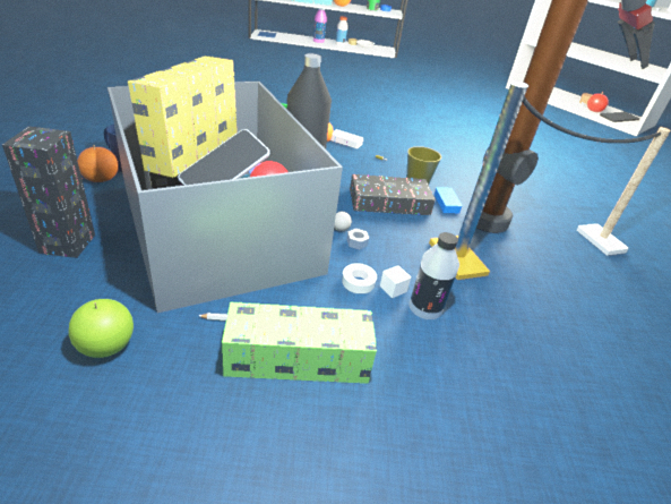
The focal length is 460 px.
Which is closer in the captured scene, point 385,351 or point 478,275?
point 385,351

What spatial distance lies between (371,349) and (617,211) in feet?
2.301

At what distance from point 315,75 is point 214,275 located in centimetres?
42.3

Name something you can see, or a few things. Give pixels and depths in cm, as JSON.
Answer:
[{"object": "phone", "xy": [226, 160], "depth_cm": 76.7}, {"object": "block", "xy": [395, 281], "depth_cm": 80.8}, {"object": "box", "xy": [298, 343], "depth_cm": 62.2}]

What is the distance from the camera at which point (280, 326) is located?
0.642 meters

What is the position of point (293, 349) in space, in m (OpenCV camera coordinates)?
(-0.056, 0.131, 0.622)

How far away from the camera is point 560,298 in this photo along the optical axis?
0.881 m

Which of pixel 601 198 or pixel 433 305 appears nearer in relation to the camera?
pixel 433 305

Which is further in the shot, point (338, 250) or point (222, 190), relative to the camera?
point (338, 250)

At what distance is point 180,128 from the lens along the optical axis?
77.3 centimetres

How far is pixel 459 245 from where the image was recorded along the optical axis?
0.906m

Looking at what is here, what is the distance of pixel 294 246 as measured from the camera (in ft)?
2.550

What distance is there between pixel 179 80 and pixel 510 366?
69.4 cm

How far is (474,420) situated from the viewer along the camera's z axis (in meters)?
0.646

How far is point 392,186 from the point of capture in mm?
1064

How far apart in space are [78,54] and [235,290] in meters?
1.397

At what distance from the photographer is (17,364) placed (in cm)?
62.8

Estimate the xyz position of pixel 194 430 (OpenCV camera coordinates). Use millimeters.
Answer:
(-179, 226, 584)
